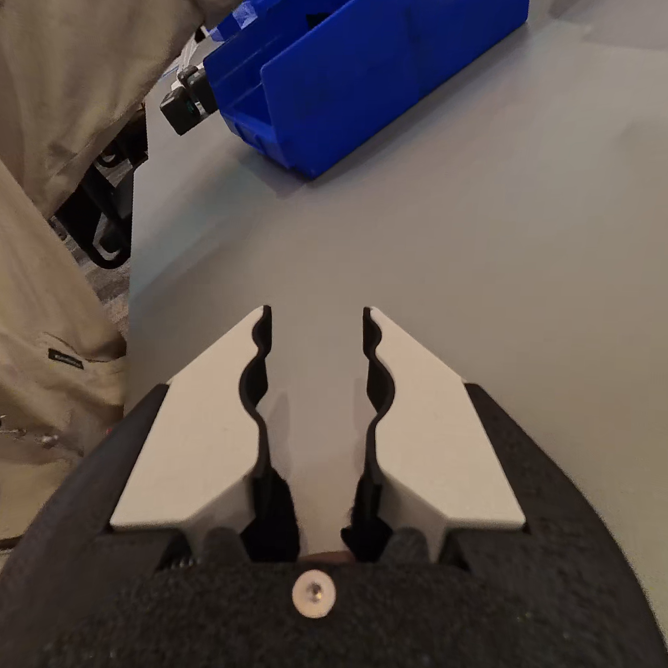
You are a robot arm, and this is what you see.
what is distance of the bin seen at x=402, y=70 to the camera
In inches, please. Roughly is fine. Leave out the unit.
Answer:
13
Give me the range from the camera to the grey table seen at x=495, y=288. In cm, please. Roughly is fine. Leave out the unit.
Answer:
20
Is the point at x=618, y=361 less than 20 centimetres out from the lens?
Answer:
Yes
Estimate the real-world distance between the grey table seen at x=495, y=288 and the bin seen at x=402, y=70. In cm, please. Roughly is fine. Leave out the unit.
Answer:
26
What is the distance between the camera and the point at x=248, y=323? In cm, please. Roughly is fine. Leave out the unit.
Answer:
12
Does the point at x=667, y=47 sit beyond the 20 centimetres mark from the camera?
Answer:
Yes
